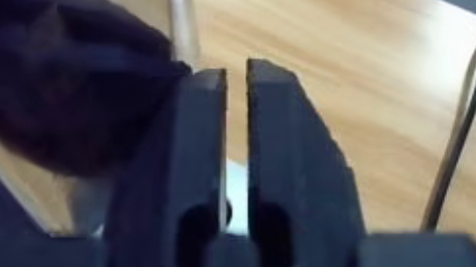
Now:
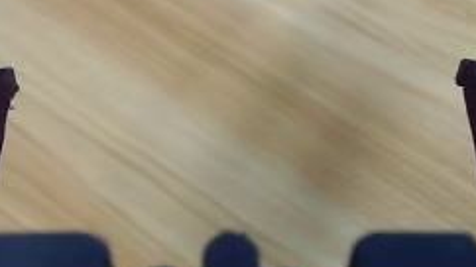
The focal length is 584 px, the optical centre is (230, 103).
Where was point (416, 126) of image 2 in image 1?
out of view
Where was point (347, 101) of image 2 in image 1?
out of view
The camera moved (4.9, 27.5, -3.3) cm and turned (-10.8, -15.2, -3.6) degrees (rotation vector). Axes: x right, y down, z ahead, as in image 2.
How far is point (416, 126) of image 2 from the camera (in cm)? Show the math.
In image 1: out of view, so can't triangulate
Estimated depth ≈ 34.0 cm
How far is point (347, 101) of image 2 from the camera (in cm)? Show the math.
In image 1: out of view, so can't triangulate
Estimated depth ≈ 34.9 cm
